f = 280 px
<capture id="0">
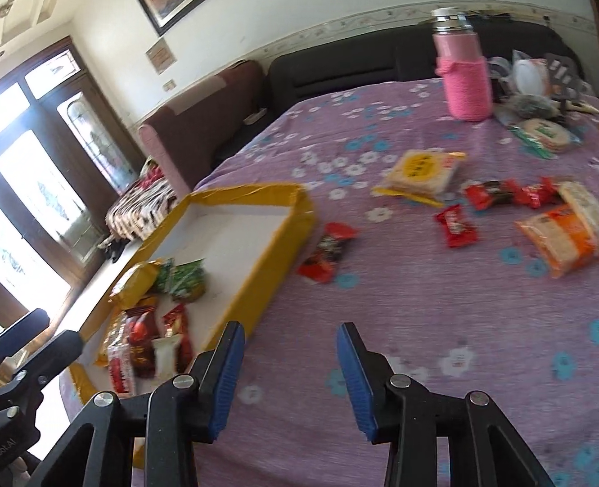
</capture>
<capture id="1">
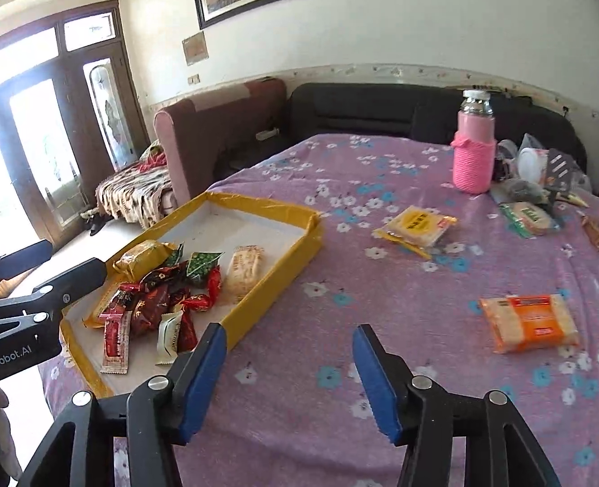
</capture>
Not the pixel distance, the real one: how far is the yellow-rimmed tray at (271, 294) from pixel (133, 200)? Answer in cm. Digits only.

200.4

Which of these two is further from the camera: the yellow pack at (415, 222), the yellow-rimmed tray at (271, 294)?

yellow pack

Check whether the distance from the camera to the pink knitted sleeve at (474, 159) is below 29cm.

no

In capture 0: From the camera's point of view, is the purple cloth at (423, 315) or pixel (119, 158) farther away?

pixel (119, 158)

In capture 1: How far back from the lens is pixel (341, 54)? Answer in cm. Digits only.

153.0

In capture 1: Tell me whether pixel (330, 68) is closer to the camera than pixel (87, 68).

yes

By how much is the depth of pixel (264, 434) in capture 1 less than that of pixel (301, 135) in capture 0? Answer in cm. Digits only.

36.0

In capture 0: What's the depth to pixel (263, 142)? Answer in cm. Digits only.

56.7

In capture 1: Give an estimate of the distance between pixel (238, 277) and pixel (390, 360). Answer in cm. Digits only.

24.7

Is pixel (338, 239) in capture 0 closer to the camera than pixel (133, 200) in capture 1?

yes

